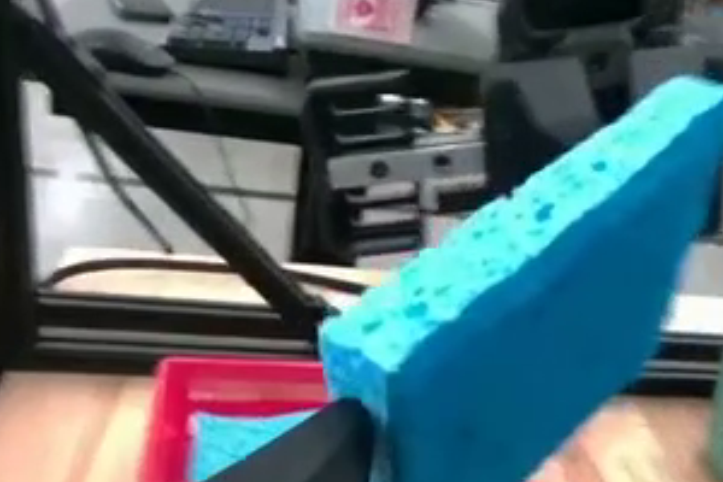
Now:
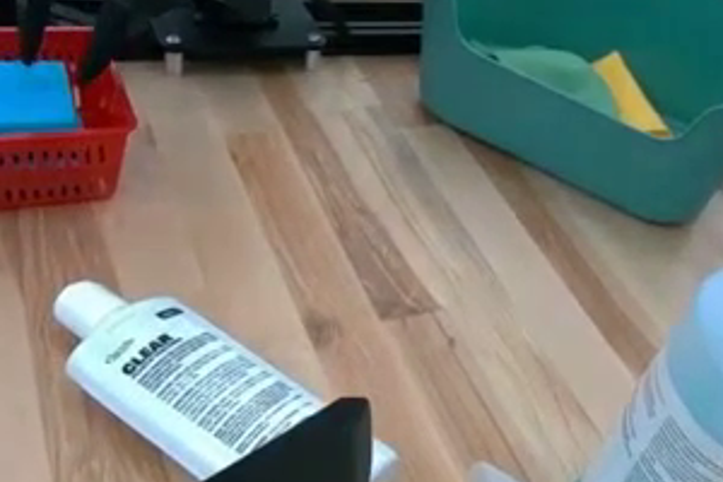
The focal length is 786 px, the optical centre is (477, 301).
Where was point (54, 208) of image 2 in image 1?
out of view
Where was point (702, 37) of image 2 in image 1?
out of view
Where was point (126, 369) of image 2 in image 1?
out of view
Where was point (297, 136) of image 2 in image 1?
out of view
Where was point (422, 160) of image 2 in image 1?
out of view
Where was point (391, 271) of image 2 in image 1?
out of view
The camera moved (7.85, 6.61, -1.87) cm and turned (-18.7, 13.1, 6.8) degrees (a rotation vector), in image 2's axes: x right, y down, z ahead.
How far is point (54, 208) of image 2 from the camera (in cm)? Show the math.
Same point in image 1: out of view, so can't triangulate
Depth by eye ≈ 45.6 cm
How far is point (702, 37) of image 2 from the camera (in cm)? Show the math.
Same point in image 1: out of view, so can't triangulate
Depth by eye ≈ 64.5 cm
